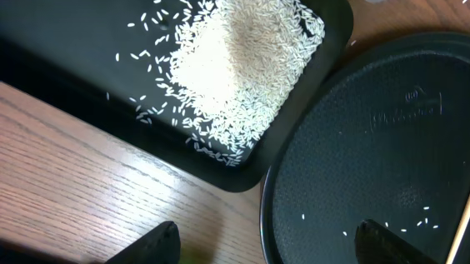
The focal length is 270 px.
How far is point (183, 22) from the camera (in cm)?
23.0
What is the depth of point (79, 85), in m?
0.23
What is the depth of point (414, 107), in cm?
29.0
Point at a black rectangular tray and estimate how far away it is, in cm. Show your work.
Location: (50, 63)
Endpoints: (21, 90), (316, 90)
Size in pixels = 316 - 21 = 295 px
Actual size ≈ 22.6 cm
Distance from the camera = focal length · actual size / size in pixels = 270 · 22.6 / 295 = 20.7 cm
